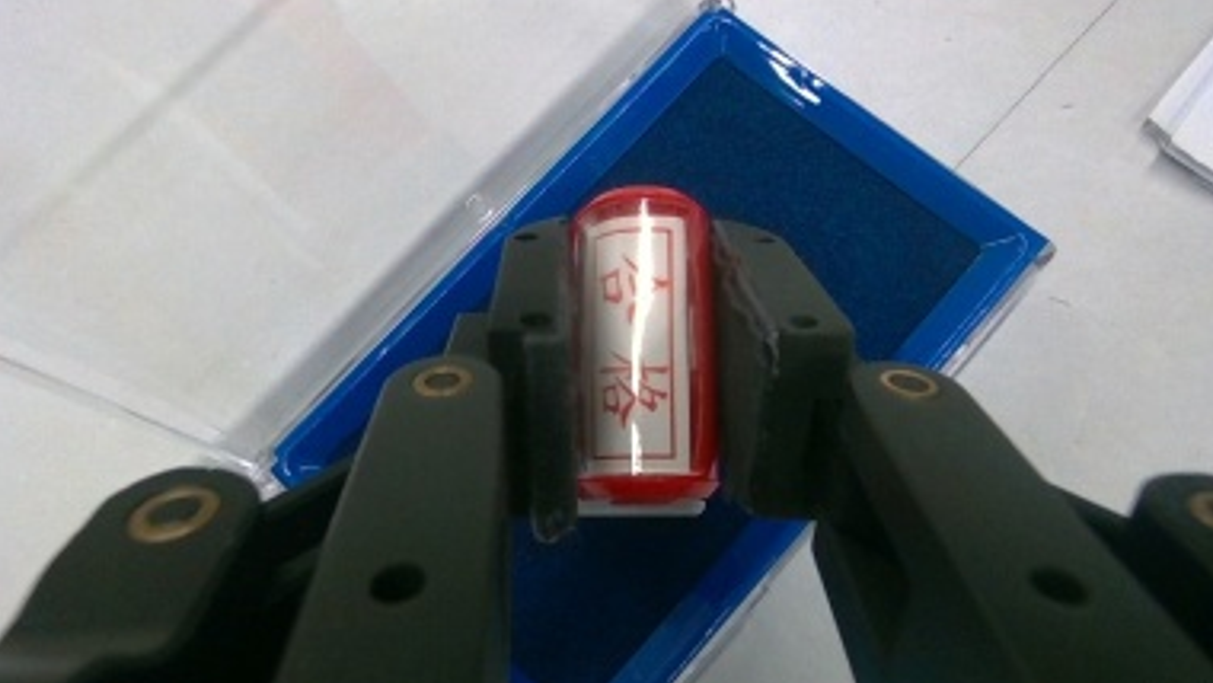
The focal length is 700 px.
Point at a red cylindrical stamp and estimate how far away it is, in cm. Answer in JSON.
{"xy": [640, 228], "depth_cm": 10.6}
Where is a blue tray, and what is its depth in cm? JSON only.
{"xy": [729, 129], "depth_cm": 14.2}
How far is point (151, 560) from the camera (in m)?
0.057
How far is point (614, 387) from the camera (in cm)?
10.1
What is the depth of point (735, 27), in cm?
14.3
